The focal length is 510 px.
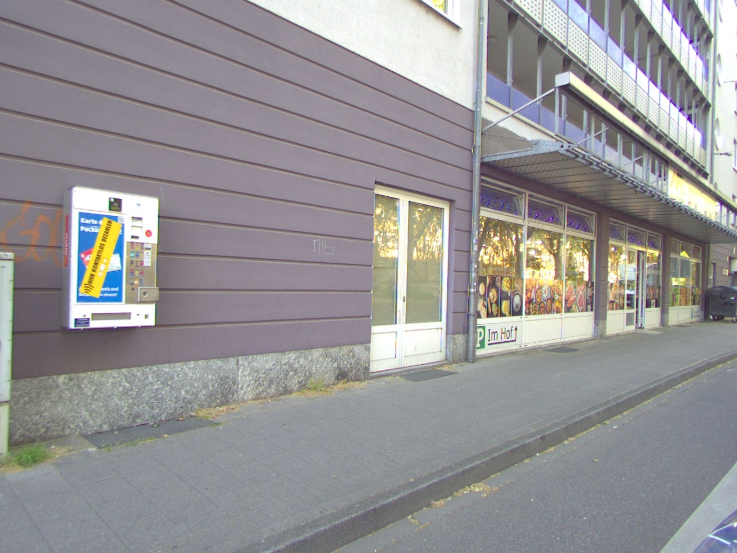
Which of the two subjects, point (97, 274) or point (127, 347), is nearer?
point (97, 274)

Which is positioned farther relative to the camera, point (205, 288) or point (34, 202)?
point (205, 288)

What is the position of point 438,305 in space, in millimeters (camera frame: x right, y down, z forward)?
(1054, 439, 8027)

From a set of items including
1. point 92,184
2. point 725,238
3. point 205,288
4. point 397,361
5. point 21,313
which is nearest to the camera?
point 21,313

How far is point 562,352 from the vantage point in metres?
10.1

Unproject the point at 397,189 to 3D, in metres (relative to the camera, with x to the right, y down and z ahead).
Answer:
(0.38, -1.14, 7.11)

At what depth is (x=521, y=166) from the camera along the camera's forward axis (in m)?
9.27

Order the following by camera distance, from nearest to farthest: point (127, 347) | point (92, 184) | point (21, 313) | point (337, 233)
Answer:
point (21, 313)
point (92, 184)
point (127, 347)
point (337, 233)

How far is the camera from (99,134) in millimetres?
3945

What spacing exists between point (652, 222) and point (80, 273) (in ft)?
54.3

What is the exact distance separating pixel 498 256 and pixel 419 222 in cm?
2223

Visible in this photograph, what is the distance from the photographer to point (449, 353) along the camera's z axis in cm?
813

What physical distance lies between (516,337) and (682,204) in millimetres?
6709

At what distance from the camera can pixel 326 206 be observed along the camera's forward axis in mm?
5951

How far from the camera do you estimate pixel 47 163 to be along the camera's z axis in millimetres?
3656

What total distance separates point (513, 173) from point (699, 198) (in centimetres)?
828

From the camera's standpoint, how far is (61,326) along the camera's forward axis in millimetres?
3732

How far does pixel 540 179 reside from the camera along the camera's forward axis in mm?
10332

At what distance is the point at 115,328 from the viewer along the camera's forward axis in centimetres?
404

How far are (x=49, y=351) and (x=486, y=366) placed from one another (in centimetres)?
593

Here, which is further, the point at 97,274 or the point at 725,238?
the point at 725,238

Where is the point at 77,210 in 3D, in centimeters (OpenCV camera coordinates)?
(-215, -47, 359)

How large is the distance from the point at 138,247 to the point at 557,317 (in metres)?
9.48
